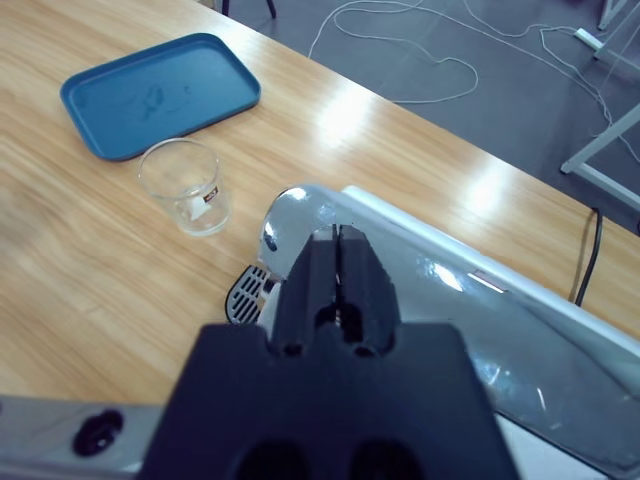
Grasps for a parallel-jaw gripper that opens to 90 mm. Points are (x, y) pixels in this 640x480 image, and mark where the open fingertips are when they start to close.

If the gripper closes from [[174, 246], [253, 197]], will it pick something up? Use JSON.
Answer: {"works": false, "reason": "slips"}

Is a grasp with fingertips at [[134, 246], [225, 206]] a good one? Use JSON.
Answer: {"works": false, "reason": "slips"}

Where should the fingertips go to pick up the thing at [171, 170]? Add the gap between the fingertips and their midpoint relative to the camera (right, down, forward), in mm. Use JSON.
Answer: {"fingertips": [[142, 200], [228, 166]], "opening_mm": 90, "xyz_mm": [-145, -74, 306]}

